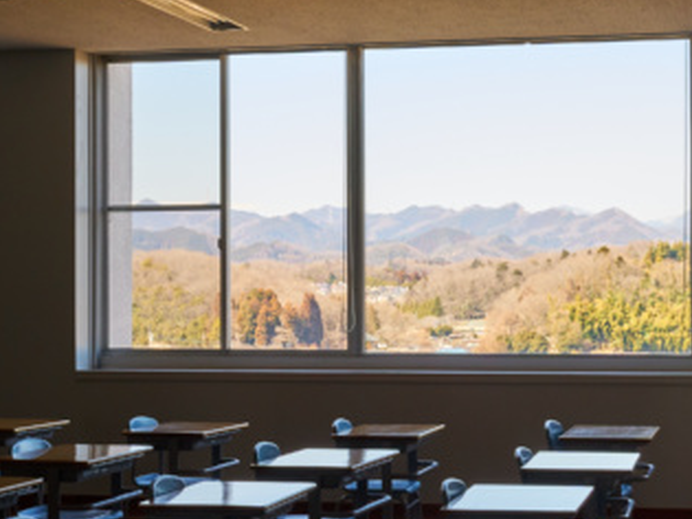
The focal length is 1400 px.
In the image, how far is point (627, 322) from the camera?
10.2m

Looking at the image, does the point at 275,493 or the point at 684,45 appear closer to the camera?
the point at 275,493

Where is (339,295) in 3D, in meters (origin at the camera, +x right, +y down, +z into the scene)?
(-0.05, 0.28, 10.88)

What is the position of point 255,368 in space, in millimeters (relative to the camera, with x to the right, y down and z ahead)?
(-681, 834, 10847)

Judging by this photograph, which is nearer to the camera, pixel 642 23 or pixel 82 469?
pixel 82 469

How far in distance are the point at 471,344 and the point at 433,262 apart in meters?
0.69

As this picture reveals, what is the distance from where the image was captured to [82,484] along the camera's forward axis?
11.2 metres

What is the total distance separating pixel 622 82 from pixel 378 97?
1.88 metres

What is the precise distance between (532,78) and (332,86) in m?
1.56

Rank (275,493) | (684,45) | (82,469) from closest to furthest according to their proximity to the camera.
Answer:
1. (275,493)
2. (82,469)
3. (684,45)

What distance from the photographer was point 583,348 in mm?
10290

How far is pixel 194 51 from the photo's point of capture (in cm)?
1112

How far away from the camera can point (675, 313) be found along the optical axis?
32.9 feet

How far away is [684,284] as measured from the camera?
393 inches

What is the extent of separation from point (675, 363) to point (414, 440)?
8.77ft

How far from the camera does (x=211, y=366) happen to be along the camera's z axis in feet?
36.3

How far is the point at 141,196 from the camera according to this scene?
37.3 feet

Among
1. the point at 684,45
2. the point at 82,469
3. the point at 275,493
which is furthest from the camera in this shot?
the point at 684,45

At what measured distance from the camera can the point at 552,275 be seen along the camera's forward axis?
10407 millimetres

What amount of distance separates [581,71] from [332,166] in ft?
6.71

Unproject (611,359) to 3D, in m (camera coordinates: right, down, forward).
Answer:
(1.95, 0.74, 10.14)

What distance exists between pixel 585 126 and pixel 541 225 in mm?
815

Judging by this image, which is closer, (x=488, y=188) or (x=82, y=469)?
(x=82, y=469)
